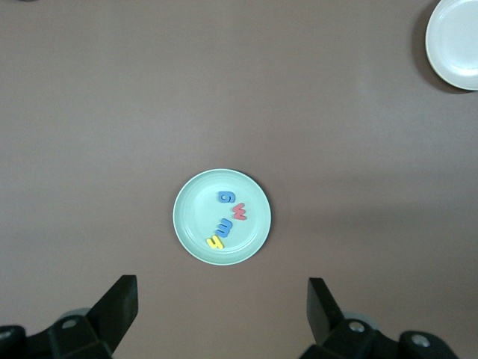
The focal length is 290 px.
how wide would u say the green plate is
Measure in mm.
about 201 millimetres
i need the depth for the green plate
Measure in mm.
about 607 millimetres
